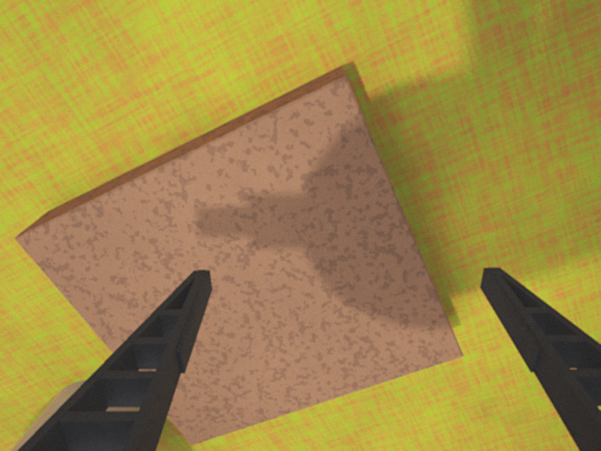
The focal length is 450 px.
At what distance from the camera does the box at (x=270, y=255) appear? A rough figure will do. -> 7 in from the camera.
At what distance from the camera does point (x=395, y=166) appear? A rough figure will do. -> 7 in from the camera.
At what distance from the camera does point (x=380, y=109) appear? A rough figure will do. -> 7 in from the camera.
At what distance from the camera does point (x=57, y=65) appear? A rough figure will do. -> 7 in from the camera.
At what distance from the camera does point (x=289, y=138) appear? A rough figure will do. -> 6 in from the camera.
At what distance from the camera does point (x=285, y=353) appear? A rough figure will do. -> 8 in from the camera.
